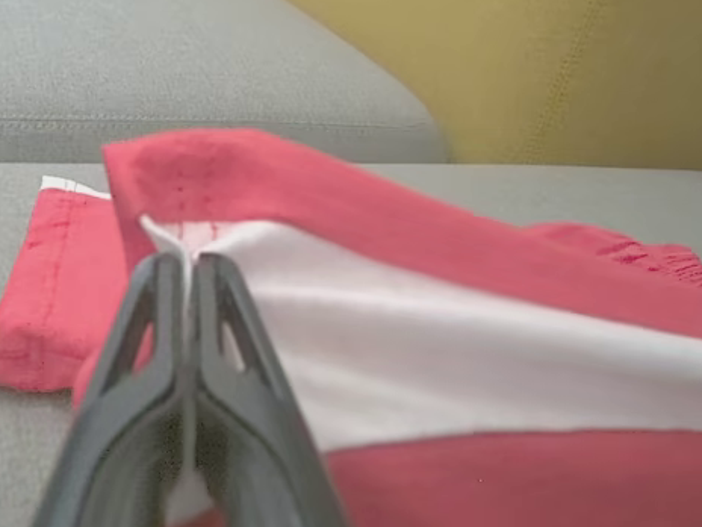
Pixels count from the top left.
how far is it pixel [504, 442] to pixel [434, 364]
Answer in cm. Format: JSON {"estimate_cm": 1.7}
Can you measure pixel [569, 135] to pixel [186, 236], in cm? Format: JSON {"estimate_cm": 70.0}
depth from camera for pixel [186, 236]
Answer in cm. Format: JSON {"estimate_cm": 10.9}
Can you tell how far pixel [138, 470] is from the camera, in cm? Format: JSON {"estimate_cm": 7.0}
